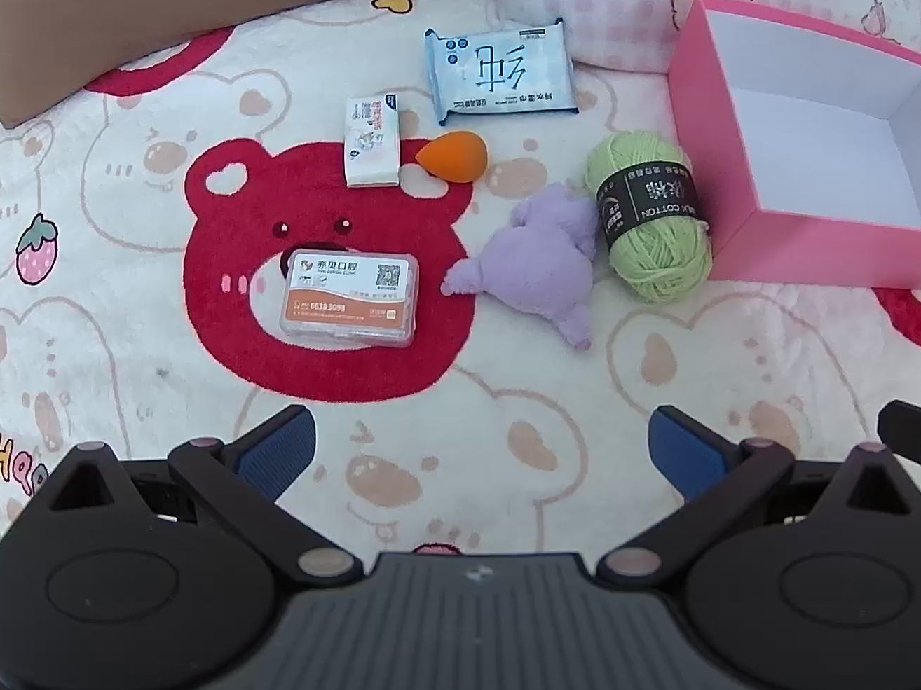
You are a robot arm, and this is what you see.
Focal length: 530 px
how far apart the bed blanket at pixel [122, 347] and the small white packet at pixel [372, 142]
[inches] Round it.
10 inches.
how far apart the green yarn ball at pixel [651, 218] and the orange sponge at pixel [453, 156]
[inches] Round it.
6 inches.
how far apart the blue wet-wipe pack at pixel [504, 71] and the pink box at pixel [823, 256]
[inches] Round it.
11 inches.
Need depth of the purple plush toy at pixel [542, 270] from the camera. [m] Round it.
0.34 meters.
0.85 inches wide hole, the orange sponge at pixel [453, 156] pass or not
No.
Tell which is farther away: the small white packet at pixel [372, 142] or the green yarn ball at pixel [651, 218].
The small white packet.
